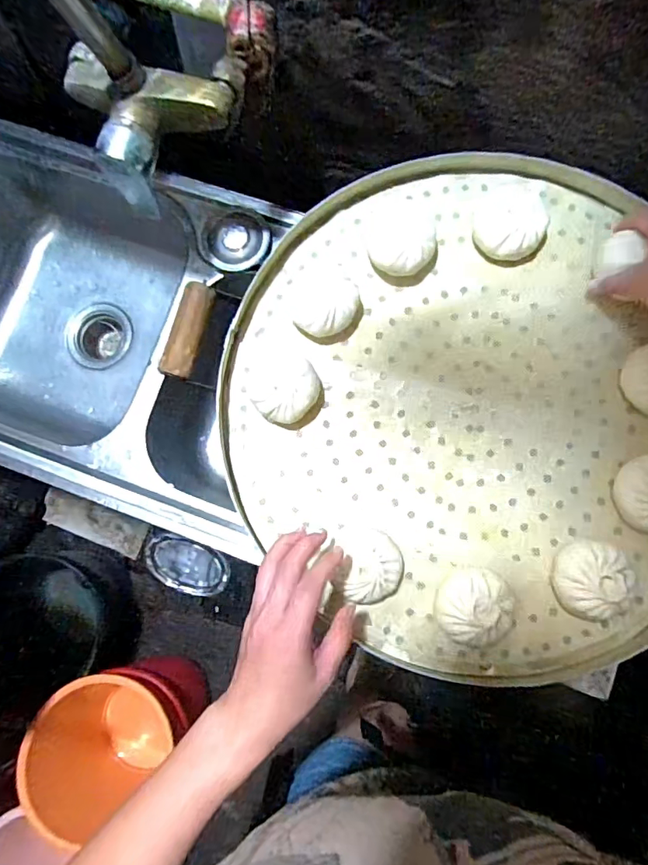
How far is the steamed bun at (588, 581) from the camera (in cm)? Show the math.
Opposite edges: (550, 581), (635, 581)
True size ≈ 7.4 cm
Size in pixels = 635 - 550 = 85 px
Focal length ≈ 490 px
Distance from the camera = focal length · true size / size in pixels = 490 · 7.4 / 85 = 42.7 cm
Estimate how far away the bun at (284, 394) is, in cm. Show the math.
Opposite edges: (247, 390), (322, 390)
True size ≈ 7.2 cm
Size in pixels = 322 - 247 = 75 px
Distance from the camera = focal length · true size / size in pixels = 490 · 7.2 / 75 = 47.0 cm
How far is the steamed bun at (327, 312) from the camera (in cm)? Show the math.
Opposite edges: (292, 308), (361, 308)
True size ≈ 6.8 cm
Size in pixels = 361 - 292 = 69 px
Distance from the camera = focal length · true size / size in pixels = 490 · 6.8 / 69 = 48.3 cm
